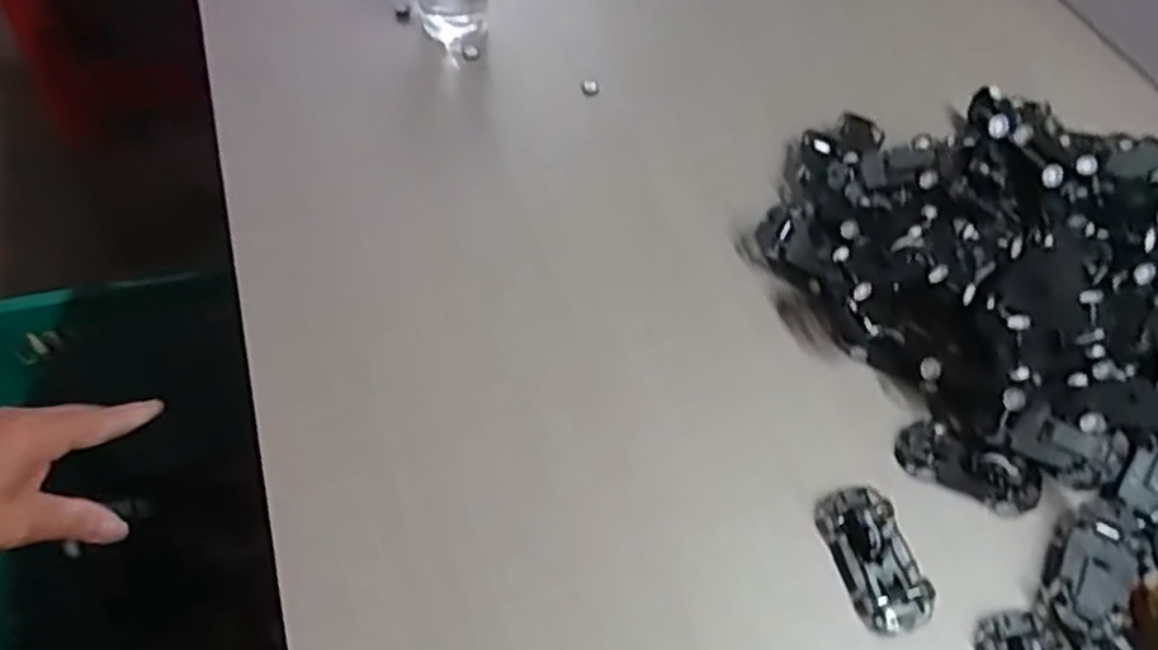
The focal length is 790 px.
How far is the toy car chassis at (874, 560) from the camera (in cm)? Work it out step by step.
Edges: (839, 487), (910, 631)
True span ≈ 7.1 cm
Span in pixels = √((910 − 839)² + (631 − 487)²) = 161 px
Distance from the camera = focal length × true span ÷ span in pixels = 790 × 7.1 ÷ 161 = 34.8 cm
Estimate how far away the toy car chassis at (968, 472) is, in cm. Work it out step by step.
Edges: (895, 436), (1040, 499)
True span ≈ 7.6 cm
Span in pixels = √((1040 − 895)² + (499 − 436)²) = 158 px
Distance from the camera = focal length × true span ÷ span in pixels = 790 × 7.6 ÷ 158 = 38.0 cm
